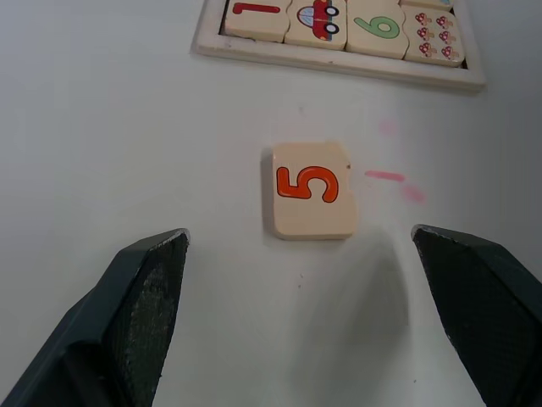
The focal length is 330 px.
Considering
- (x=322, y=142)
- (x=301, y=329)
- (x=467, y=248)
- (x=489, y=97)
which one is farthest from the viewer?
(x=489, y=97)

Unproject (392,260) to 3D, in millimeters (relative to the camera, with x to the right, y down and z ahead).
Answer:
(39, 18, 106)

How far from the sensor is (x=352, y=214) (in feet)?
0.356

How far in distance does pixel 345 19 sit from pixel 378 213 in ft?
0.307

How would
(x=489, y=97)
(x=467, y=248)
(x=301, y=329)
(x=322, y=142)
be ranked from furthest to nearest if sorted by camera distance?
1. (x=489, y=97)
2. (x=322, y=142)
3. (x=301, y=329)
4. (x=467, y=248)

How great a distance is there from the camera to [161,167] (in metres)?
0.114

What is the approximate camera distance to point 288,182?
0.111 meters

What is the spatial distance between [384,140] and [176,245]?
0.085m

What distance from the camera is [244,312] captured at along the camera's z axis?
0.314 ft

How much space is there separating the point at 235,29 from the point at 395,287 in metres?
0.119

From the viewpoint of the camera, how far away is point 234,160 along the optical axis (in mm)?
117

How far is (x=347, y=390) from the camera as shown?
0.089m

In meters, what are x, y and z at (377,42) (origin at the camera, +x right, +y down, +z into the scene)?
(0.047, -0.070, 0.144)

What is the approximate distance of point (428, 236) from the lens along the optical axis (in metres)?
0.091

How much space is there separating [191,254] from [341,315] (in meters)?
0.048

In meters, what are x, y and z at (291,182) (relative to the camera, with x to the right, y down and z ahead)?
(0.007, -0.007, 0.112)

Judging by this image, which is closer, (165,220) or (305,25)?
(165,220)

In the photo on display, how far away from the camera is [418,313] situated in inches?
3.92

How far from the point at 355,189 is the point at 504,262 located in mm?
53

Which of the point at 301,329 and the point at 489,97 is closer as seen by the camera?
the point at 301,329

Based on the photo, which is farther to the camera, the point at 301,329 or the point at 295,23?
the point at 295,23

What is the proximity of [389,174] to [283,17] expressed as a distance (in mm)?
84

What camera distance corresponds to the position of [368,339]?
0.313ft
